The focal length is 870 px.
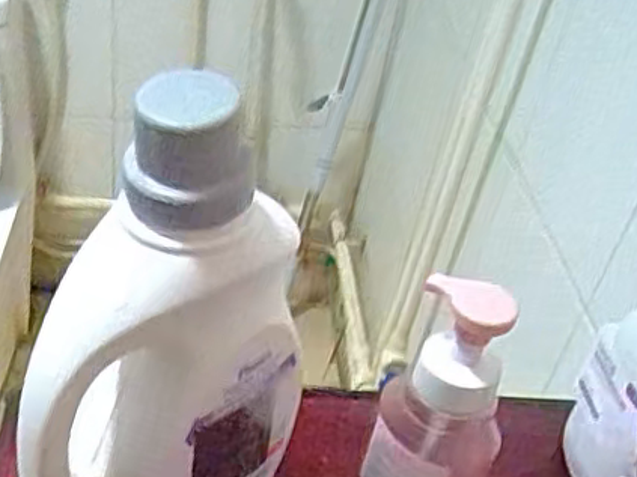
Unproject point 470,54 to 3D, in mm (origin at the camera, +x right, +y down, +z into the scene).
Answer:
(226, -278, 1436)

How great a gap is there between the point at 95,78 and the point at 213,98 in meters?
1.172

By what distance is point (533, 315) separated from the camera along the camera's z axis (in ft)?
4.180

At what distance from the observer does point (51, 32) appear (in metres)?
1.425

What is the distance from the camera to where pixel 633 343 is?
56.7cm

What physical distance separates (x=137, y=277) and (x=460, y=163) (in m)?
1.149

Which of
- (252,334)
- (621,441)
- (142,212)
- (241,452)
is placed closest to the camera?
(142,212)

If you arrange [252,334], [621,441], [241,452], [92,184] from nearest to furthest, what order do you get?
[252,334], [241,452], [621,441], [92,184]

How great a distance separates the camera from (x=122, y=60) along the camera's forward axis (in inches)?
55.76

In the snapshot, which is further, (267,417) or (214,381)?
(267,417)

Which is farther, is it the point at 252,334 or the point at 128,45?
the point at 128,45

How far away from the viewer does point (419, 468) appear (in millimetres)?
543

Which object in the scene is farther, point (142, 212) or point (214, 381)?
point (214, 381)

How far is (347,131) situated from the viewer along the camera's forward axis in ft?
5.643

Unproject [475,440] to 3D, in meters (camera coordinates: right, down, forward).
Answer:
(0.093, 0.123, 0.537)

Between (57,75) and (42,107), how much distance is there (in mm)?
96

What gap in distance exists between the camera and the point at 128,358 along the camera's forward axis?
0.408m

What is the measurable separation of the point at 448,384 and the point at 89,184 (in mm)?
1280

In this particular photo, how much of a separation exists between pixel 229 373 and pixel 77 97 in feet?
3.869

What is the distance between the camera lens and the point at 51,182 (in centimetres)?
169.4

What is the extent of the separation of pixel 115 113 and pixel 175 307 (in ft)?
3.847

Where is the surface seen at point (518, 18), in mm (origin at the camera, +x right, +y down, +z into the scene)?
(270, -302, 1316)

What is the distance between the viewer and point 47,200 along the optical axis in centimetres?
173.4
